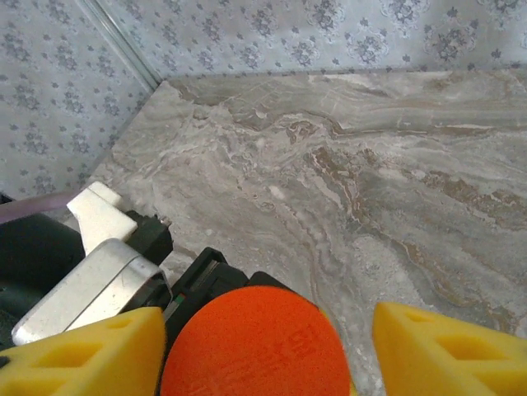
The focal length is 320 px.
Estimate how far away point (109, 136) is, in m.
0.763
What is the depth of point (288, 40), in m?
0.564
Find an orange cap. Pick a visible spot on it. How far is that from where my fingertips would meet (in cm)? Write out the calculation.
Where the fingertips would meet: at (268, 320), depth ≈ 9.3 cm
Orange cap: at (258, 341), depth ≈ 8.5 cm
Forward = object depth - fingertip depth = 8.5 - 9.3 = -0.8 cm
Right of the fingertips ≈ -0.3 cm
Down from the fingertips ≈ 0.3 cm
Straight-line distance = √(forward² + right² + down²) = √((-0.8)² + (-0.3)² + 0.3²) = 0.9 cm
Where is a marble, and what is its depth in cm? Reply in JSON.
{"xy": [370, 189], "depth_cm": 41.2}
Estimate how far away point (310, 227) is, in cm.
41.4
